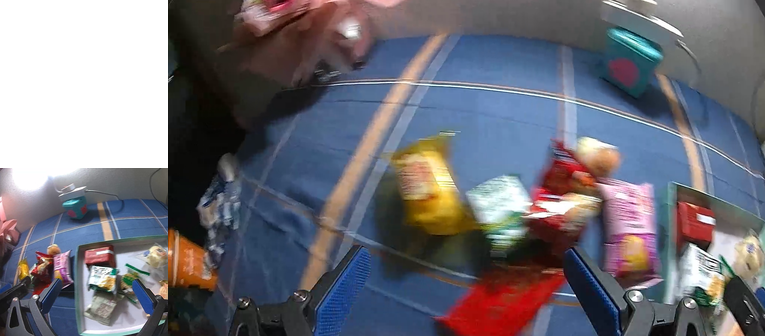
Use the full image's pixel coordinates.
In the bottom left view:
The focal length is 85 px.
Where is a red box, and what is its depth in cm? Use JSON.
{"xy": [99, 255], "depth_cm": 20.7}
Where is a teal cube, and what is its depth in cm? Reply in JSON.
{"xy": [75, 209], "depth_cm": 28.7}
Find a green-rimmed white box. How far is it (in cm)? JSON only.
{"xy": [80, 294], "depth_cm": 18.8}
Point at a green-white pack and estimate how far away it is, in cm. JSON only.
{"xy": [103, 278], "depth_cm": 17.1}
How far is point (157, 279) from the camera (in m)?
0.17
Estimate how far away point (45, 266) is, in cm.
21.2
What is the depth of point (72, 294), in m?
0.20
